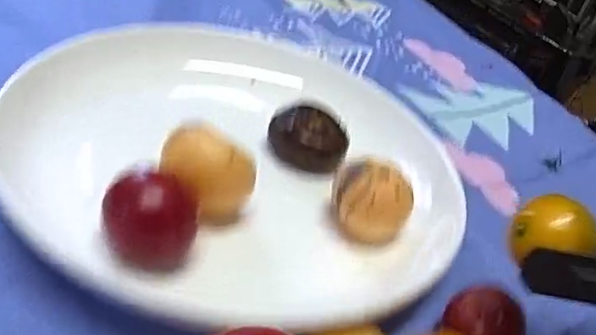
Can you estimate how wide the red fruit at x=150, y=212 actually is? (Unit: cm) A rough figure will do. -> Looks like 4 cm.
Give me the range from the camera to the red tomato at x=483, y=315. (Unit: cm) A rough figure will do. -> Depth: 21 cm.
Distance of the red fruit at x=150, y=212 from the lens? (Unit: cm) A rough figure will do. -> Close to 20 cm.
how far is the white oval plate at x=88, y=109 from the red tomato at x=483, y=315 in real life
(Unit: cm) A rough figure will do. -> Around 24 cm.
